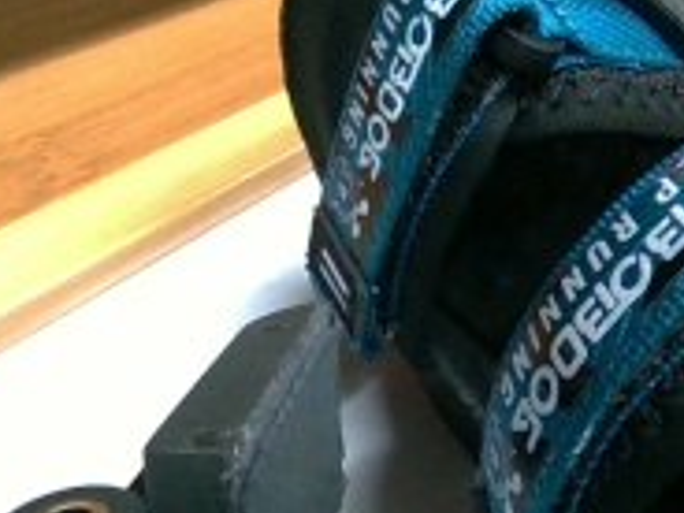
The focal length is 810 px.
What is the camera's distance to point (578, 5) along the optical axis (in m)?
0.093

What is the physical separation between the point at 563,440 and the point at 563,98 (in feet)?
0.129

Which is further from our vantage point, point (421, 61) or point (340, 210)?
point (340, 210)

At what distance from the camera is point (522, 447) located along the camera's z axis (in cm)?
8.4

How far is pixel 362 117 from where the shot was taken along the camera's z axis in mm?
114

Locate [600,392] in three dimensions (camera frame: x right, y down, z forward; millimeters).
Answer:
(25, 13, 74)

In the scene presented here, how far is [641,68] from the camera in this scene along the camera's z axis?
89mm

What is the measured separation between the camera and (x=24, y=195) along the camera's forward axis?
0.194 meters

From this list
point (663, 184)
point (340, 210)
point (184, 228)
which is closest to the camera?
point (663, 184)

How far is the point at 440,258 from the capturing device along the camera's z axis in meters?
0.109

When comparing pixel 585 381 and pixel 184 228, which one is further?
pixel 184 228

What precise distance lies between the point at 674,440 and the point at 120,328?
12.9cm

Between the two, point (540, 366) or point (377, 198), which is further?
point (377, 198)

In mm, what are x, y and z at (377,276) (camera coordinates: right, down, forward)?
(5, 3, 116)

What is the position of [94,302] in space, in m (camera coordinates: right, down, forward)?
(-0.050, 0.010, 0.181)

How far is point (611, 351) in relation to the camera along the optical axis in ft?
0.241

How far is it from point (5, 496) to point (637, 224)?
12.4 centimetres

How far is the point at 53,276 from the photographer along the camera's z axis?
0.174 m

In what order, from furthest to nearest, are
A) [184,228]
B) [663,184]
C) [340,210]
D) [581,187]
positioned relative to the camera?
[184,228] > [340,210] > [581,187] > [663,184]

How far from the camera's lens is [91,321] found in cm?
17.8

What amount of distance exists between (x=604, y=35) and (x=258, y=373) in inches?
2.13

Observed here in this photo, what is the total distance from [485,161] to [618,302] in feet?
0.098

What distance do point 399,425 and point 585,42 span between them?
0.318ft
